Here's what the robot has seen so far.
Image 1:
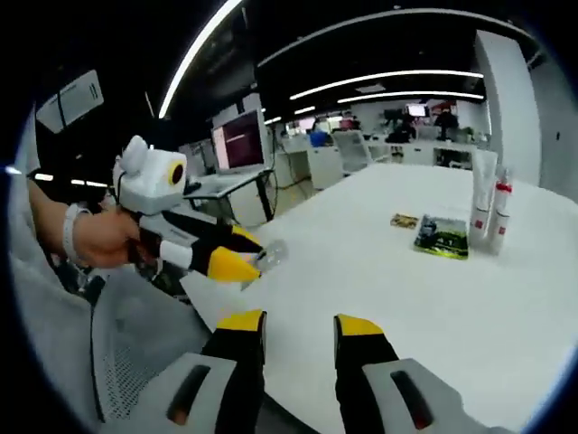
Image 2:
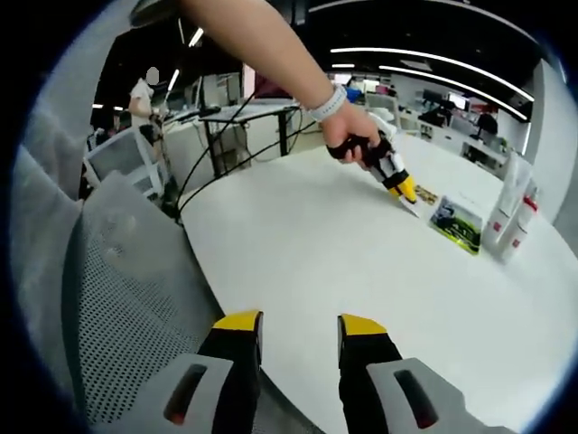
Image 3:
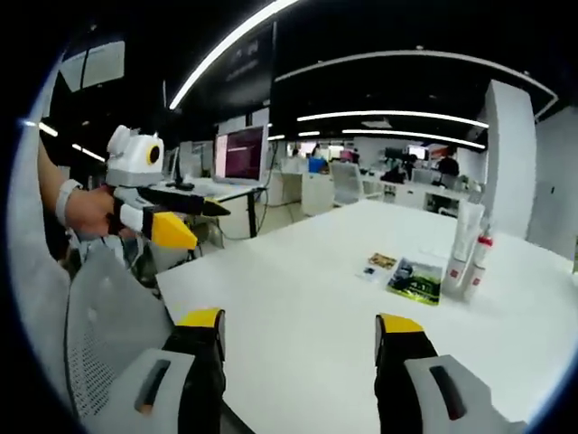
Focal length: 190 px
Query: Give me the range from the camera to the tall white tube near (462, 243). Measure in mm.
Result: 268 millimeters.
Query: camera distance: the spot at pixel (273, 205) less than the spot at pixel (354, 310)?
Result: No.
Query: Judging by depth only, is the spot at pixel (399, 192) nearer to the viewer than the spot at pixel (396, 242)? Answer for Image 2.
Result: No.
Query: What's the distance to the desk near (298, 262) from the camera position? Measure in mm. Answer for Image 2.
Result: 233 millimeters.
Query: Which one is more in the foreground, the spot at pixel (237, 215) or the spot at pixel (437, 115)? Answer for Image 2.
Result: The spot at pixel (237, 215).
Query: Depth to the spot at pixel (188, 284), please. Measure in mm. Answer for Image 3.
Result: 338 millimeters.
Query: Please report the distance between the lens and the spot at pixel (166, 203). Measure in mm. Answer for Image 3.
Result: 218 millimeters.
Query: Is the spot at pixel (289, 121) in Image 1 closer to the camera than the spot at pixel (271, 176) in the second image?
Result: No.
